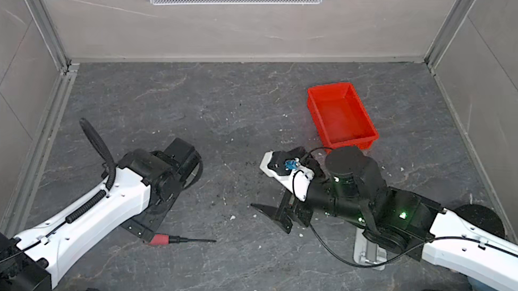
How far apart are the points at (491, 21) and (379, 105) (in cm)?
35.5
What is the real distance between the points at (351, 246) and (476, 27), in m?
0.709
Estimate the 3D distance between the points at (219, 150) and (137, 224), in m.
0.342
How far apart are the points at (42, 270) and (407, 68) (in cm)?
114.9
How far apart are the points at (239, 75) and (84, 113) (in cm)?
47.1
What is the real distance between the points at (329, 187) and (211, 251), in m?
0.371
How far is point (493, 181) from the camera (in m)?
1.021
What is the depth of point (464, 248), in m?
0.489
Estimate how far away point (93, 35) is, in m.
1.199
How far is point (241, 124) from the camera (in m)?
1.083
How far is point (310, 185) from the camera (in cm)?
63.7
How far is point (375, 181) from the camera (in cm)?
54.5
